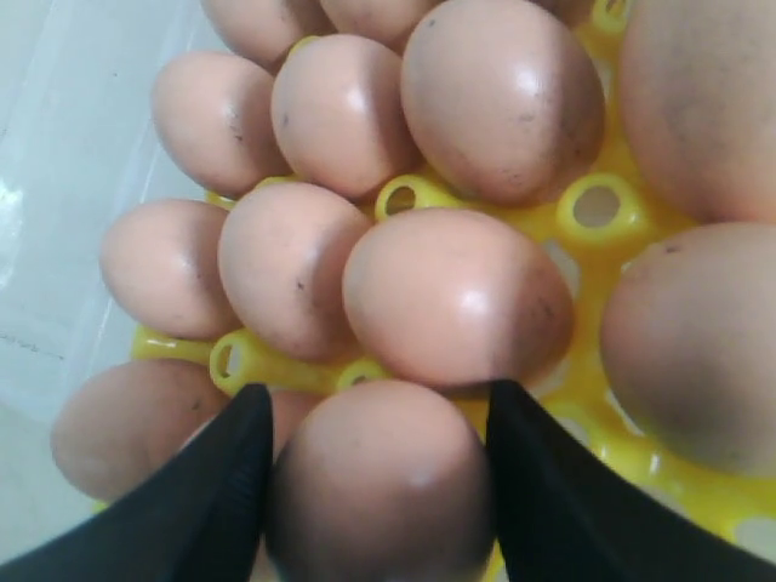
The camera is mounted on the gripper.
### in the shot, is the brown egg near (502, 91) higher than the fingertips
Yes.

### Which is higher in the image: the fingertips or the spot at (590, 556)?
The fingertips.

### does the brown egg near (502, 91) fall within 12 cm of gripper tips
Yes.

